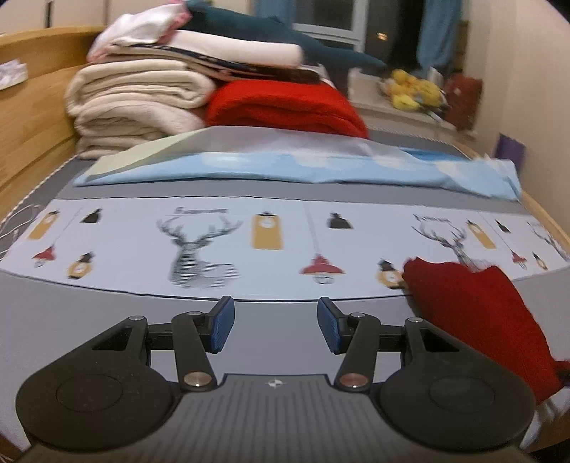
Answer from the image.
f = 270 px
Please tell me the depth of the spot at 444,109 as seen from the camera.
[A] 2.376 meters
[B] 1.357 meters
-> [B]
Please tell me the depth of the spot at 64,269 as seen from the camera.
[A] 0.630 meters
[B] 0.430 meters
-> [B]
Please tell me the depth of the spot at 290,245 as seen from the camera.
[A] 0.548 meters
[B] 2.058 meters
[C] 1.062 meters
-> [A]
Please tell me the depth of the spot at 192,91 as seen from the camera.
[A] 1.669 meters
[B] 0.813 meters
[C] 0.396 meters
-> [B]
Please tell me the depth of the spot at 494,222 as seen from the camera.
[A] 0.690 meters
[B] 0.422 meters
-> [A]
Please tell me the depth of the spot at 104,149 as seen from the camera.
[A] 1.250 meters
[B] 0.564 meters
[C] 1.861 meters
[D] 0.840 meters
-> [D]
